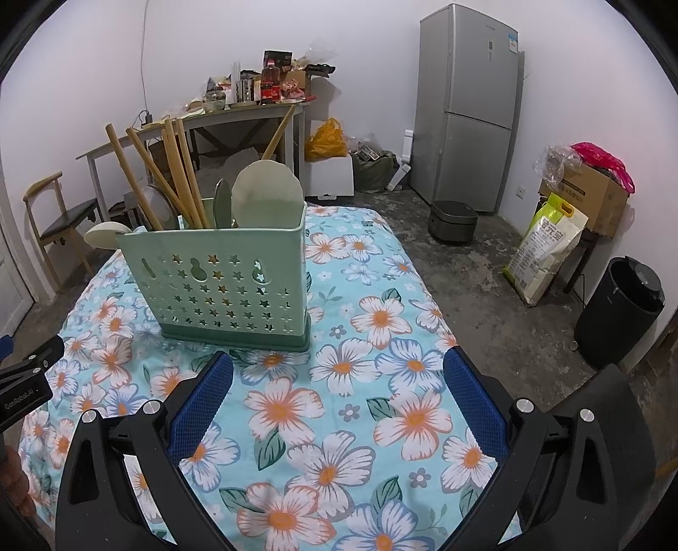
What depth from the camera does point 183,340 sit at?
0.842ft

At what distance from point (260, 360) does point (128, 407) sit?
6.19 inches

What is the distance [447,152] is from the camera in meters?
1.53

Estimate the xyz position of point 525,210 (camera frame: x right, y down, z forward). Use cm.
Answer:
(144.9, -53.4, 154.9)

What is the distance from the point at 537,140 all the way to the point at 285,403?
2.13m

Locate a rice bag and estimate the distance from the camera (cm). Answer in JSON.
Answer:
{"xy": [547, 250], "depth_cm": 89.0}

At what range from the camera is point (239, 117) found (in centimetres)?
80.5

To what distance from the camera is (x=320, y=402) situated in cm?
21.5

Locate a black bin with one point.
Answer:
(618, 314)

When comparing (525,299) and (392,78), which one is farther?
(392,78)

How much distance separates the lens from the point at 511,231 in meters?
1.67

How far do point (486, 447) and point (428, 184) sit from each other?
2.03 m

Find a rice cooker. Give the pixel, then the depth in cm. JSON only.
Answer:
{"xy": [451, 221], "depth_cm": 132.9}

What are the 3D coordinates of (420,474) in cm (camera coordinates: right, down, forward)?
(6.9, 15.6, 15.9)

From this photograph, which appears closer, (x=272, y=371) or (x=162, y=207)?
(x=162, y=207)

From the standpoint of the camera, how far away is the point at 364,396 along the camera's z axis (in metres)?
0.22

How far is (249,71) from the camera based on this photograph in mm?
1475

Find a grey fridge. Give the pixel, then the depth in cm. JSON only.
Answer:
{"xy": [466, 106], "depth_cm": 130.3}

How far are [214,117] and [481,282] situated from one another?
55.74 inches

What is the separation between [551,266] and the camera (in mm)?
882

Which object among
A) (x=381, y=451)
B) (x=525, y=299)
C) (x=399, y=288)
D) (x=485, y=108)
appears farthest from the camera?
(x=485, y=108)
